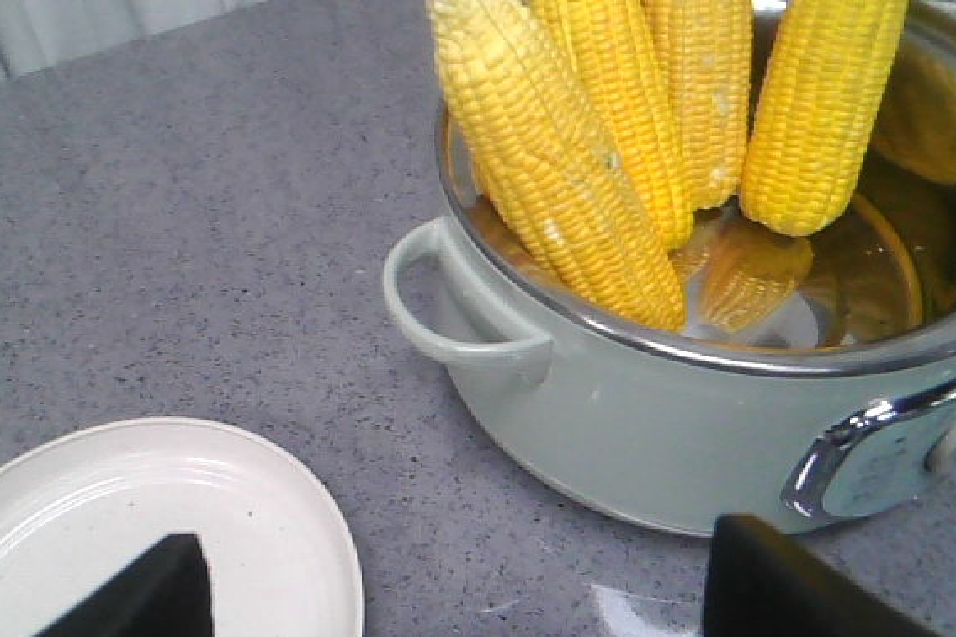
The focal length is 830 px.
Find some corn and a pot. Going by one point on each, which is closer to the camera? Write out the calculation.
Corn: at (833, 51), depth ~ 34.0 cm
Pot: at (665, 430), depth ~ 28.8 cm
Depths: 28.8 < 34.0
Closer to the camera: pot
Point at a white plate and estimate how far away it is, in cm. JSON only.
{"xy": [36, 535], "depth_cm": 36.5}
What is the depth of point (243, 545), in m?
0.36
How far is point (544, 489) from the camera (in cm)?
38.5
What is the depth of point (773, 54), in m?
0.36
